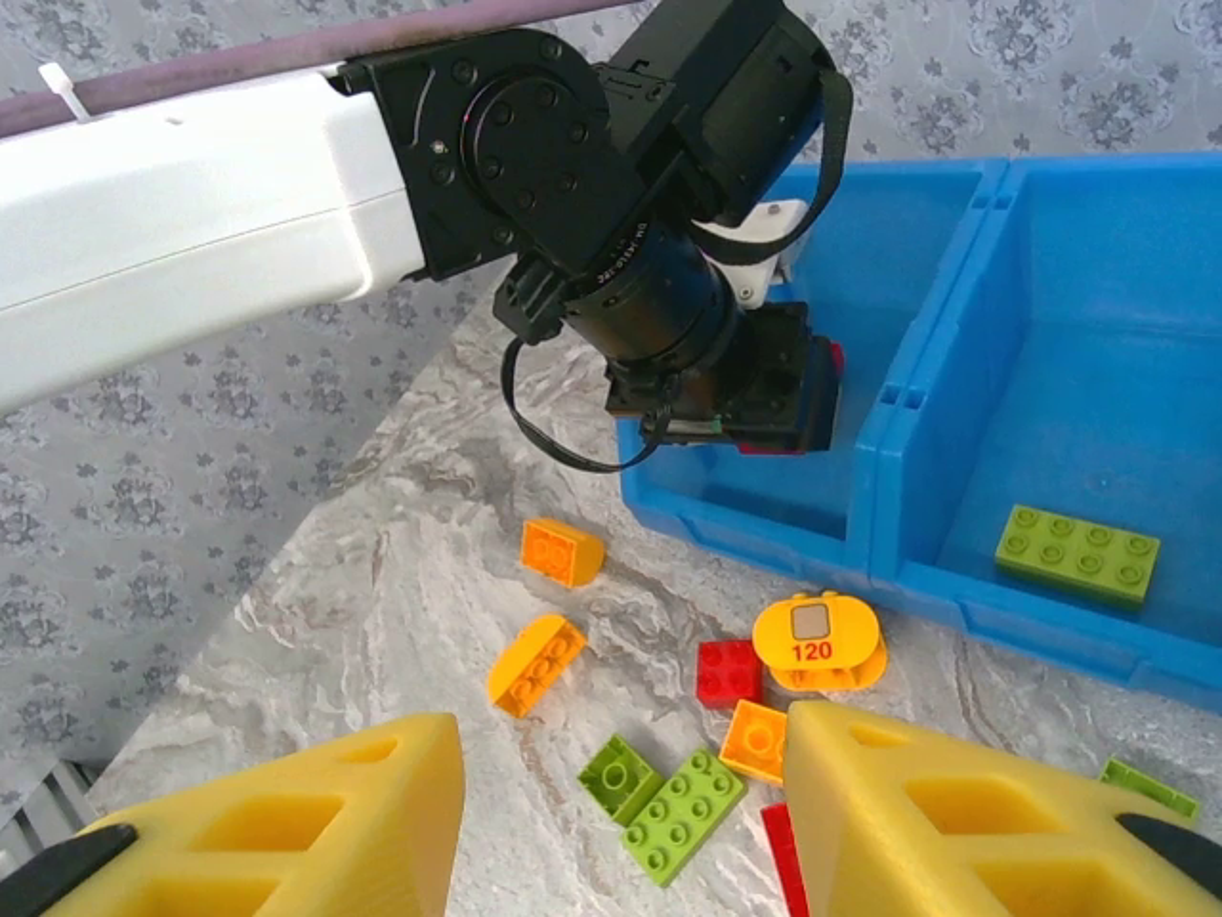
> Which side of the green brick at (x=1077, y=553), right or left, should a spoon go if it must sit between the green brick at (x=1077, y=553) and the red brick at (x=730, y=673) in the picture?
Left
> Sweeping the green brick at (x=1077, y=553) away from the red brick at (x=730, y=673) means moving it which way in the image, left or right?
Right
